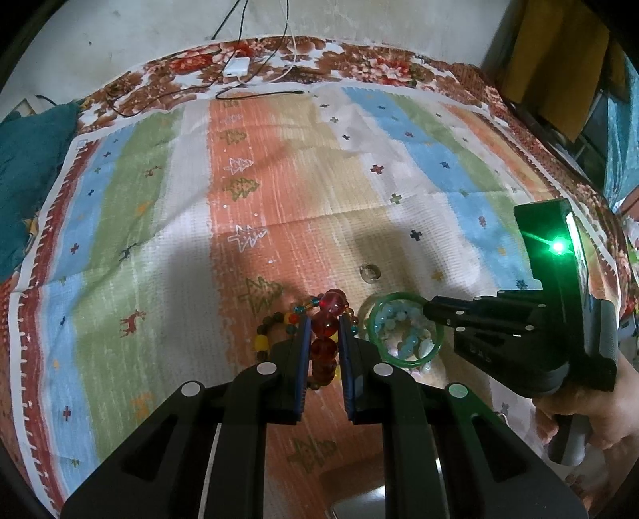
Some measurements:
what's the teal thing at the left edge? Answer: It looks like a teal cushion or pillow.
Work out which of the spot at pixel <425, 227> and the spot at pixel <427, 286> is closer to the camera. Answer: the spot at pixel <427, 286>
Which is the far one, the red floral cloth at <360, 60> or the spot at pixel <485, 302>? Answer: the red floral cloth at <360, 60>
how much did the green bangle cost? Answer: Can't tell from the photo.
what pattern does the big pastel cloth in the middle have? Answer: It has wide coloured stripes with small stars and tree-like outlines scattered over them.
